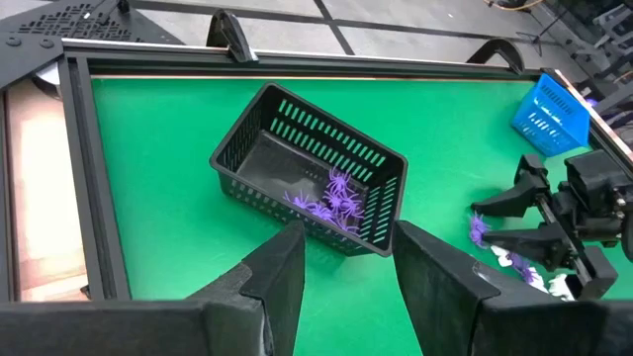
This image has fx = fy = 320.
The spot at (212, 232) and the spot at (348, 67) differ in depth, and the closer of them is the spot at (212, 232).
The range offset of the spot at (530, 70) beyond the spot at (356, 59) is 0.253 metres.
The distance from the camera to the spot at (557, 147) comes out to 0.546 metres.
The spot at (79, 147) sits 0.222 metres from the camera.
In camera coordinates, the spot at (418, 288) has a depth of 0.084 metres.
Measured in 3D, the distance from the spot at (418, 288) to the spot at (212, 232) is 0.197 metres.
